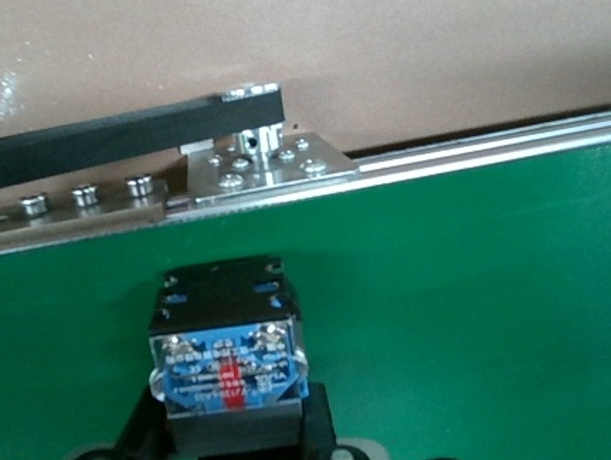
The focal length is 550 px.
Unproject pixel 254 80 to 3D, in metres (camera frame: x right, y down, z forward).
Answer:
(-0.019, -0.057, 0.205)

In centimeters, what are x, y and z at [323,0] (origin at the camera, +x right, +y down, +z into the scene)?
(0.7, -8.5, 20.1)

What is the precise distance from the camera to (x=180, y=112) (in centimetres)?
16.2

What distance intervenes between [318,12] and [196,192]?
0.09m

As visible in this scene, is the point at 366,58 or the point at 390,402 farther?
the point at 366,58

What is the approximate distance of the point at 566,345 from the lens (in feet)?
0.62

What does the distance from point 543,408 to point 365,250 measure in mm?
91

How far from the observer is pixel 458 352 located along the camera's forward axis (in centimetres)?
18.1

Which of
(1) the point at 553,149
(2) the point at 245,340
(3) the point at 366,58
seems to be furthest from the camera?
(3) the point at 366,58

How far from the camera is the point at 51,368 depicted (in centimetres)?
15.6

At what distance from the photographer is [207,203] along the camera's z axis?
15.1 cm

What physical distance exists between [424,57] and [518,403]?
0.431 feet

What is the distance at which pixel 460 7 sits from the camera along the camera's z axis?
213 millimetres

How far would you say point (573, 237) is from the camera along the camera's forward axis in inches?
6.94

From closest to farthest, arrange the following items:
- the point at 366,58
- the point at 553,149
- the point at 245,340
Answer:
1. the point at 245,340
2. the point at 553,149
3. the point at 366,58

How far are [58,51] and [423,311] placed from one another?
0.499ft

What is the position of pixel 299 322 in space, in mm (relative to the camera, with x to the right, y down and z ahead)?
(-2, 22, 135)

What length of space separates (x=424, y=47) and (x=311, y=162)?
8.6cm

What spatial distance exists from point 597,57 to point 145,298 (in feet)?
0.68

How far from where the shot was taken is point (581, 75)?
0.772 feet

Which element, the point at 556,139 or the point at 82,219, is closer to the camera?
the point at 82,219

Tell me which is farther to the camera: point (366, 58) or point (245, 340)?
point (366, 58)

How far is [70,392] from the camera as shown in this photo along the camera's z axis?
16.0 centimetres
